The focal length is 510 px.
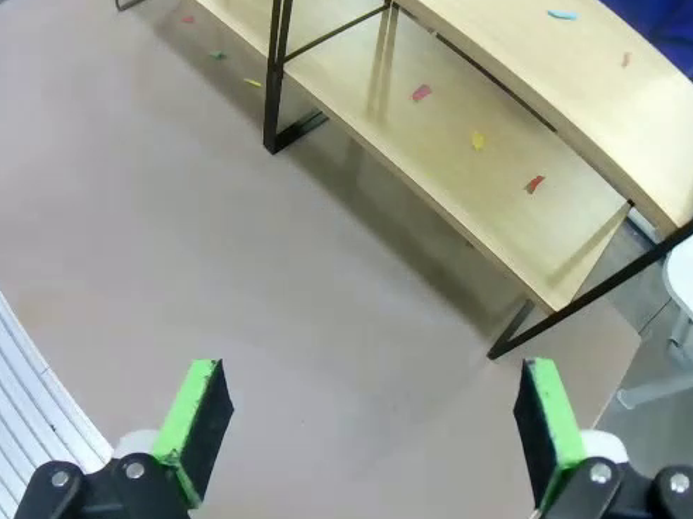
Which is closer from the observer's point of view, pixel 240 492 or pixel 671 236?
pixel 671 236

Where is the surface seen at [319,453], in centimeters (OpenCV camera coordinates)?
(-3.1, 21.3, 53.0)

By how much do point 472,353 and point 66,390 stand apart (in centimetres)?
48.3

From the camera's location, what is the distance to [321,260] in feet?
2.048

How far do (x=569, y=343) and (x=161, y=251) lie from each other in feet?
1.774

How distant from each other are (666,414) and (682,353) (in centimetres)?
21.1

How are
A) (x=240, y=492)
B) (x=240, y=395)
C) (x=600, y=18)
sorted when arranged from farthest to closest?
(x=240, y=395) → (x=240, y=492) → (x=600, y=18)

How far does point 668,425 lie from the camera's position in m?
1.407

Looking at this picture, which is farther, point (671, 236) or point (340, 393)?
point (340, 393)

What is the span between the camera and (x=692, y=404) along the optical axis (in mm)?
1454

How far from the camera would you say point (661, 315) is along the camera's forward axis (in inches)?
58.79

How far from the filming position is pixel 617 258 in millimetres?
1548

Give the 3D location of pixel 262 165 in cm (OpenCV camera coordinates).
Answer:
(-11.2, -12.5, 66.5)

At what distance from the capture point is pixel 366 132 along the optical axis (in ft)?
1.688

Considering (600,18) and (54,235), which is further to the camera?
(54,235)

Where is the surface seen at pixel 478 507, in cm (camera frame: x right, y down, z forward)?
(15.1, 28.9, 53.0)

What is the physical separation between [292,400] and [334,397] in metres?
0.048

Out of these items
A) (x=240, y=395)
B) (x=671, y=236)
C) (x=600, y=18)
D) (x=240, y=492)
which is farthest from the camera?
(x=240, y=395)

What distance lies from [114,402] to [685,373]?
3.286 feet

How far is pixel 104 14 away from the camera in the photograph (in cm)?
73.4

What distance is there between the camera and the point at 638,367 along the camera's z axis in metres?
1.399

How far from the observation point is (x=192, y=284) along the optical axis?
0.582m

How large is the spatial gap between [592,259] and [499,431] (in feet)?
0.767
